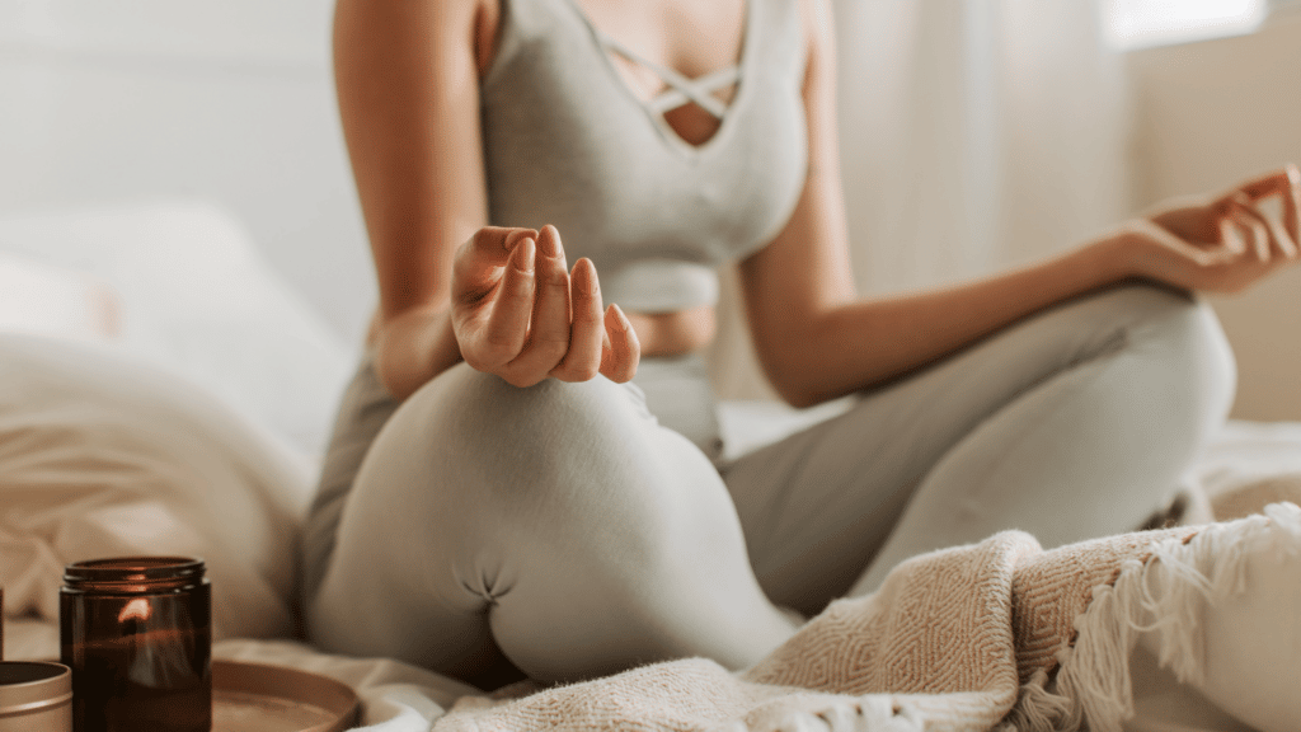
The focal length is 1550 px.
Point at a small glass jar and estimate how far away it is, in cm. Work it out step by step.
Position in the image: (139, 643)
Edge pixels: (123, 558), (153, 730)
Size in the image = √((153 − 123)² + (730 − 558)²) = 175 px
Actual size ≈ 8.7 cm
Distance from the camera = focal length × actual size ÷ size in the image = 1550 × 8.7 ÷ 175 = 77.1 cm
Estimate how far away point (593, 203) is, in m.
1.134
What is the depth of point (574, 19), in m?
1.125
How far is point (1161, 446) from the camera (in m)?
1.080
